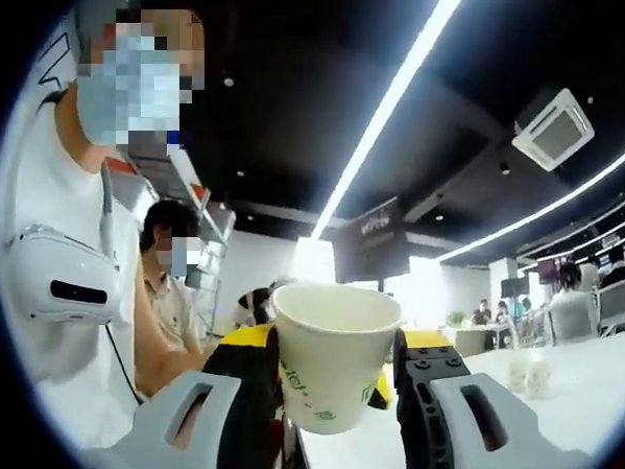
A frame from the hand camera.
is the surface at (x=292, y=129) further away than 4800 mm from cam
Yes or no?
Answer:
no
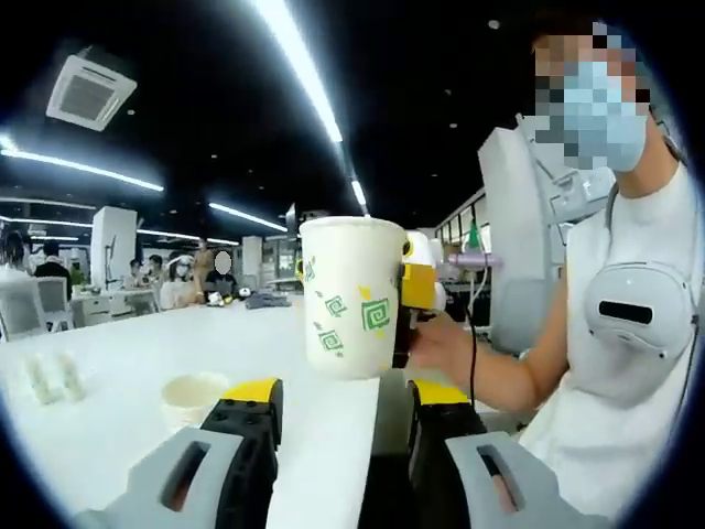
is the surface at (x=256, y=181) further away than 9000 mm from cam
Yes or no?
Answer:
no
